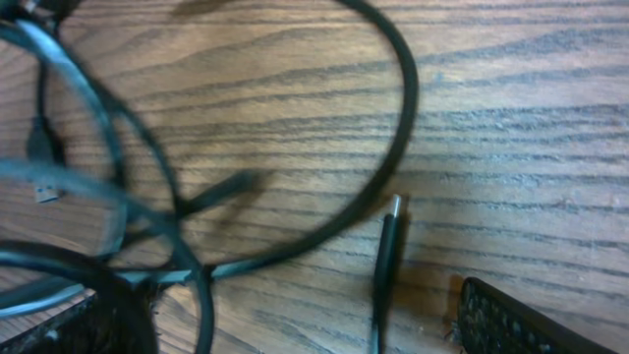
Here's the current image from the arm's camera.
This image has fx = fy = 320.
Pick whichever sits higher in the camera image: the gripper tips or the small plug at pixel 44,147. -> The small plug at pixel 44,147.
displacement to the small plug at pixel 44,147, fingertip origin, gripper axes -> Left by 15.5 cm, up by 1.0 cm and forward by 9.9 cm.
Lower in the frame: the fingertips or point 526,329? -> Point 526,329.
